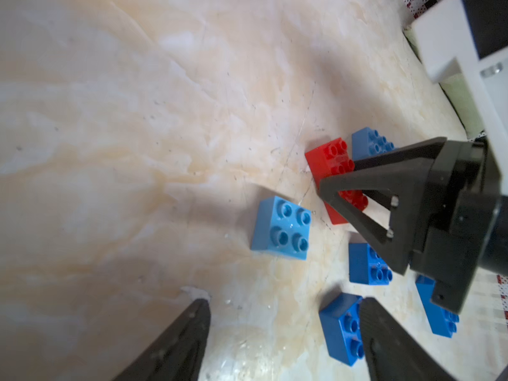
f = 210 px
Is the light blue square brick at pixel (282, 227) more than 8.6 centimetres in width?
no
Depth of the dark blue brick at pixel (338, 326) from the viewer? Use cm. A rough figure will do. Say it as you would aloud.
fifteen centimetres
